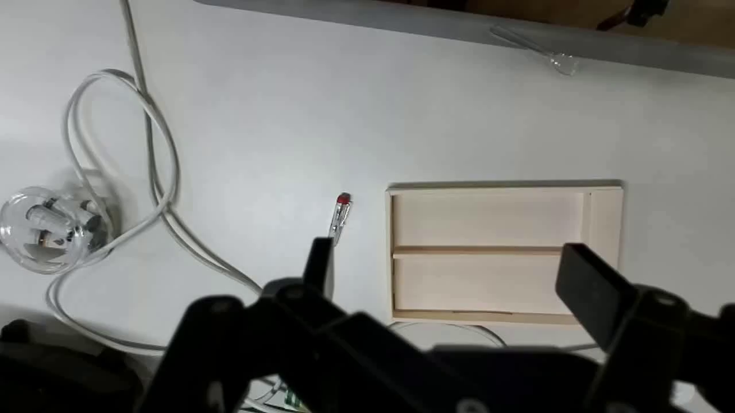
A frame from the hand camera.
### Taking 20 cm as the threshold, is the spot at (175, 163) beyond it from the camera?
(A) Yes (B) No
(A)

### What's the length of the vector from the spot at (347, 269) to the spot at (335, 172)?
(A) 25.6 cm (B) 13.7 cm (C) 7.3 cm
(B)

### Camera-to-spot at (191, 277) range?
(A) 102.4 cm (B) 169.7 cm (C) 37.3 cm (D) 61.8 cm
(D)

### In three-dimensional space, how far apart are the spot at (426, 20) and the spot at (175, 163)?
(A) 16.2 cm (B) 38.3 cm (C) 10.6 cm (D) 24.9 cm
(B)

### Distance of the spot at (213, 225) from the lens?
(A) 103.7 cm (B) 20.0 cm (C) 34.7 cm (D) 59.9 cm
(D)

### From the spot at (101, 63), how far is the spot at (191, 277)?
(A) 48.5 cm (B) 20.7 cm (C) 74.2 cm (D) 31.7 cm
(D)

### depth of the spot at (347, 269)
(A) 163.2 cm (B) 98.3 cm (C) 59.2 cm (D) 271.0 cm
(C)

